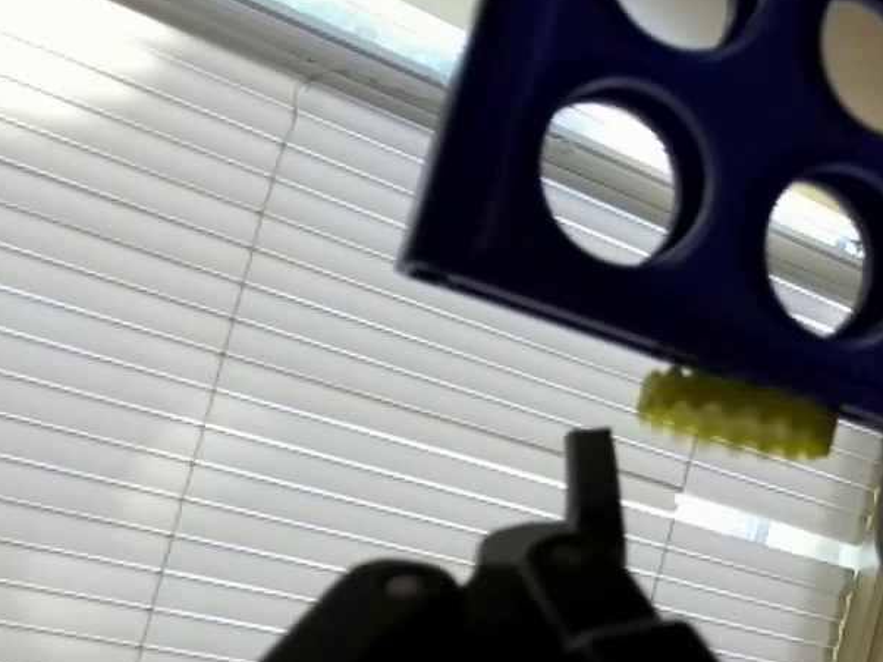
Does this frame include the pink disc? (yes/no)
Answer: no
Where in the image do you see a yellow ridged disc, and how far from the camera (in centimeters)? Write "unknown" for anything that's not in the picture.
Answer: (737, 414), 15.8 centimetres
